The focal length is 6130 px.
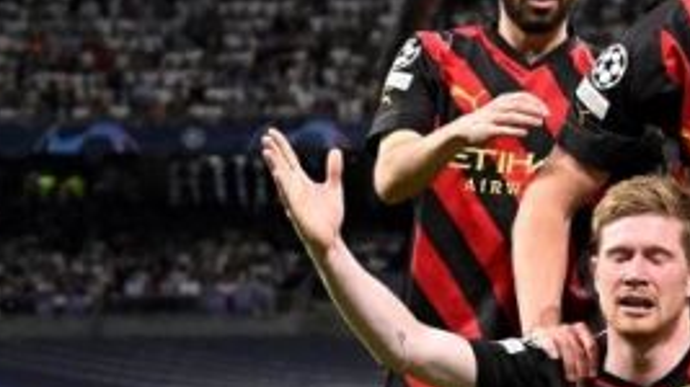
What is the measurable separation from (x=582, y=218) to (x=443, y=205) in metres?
1.18

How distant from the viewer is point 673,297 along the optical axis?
1420cm

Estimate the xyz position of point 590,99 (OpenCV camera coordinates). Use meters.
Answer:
(0.66, -0.26, 16.57)

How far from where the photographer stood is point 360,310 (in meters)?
14.3

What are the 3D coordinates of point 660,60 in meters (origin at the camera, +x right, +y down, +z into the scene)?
(0.84, -0.36, 16.37)

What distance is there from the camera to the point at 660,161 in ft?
56.7

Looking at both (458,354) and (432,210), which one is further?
(432,210)

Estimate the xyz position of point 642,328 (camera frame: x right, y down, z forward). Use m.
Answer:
(0.69, 0.31, 14.16)

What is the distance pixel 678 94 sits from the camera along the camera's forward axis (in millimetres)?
16395

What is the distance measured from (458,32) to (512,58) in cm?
34

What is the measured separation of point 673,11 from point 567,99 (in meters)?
2.04

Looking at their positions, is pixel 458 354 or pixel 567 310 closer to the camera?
pixel 458 354

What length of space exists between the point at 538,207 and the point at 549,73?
1.84m

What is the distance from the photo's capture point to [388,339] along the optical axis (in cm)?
1440

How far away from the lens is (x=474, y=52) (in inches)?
735

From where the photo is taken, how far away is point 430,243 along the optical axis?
1873 centimetres

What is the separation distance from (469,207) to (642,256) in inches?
178

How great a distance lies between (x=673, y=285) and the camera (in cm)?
1419

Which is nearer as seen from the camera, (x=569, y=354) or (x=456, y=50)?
(x=569, y=354)

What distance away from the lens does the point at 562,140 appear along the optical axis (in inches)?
662

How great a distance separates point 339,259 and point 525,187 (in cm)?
404
